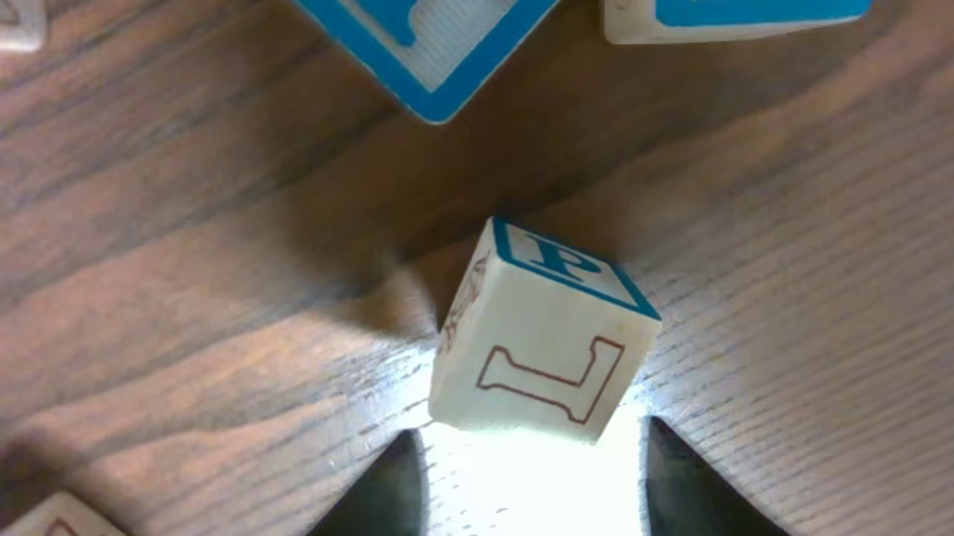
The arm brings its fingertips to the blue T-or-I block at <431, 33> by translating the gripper 1.1 centimeters left, 7.1 centimeters up and 0.4 centimeters forward.
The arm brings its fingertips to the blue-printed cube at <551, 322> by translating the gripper 0.6 centimeters right, 2.7 centimeters up and 0.7 centimeters forward.
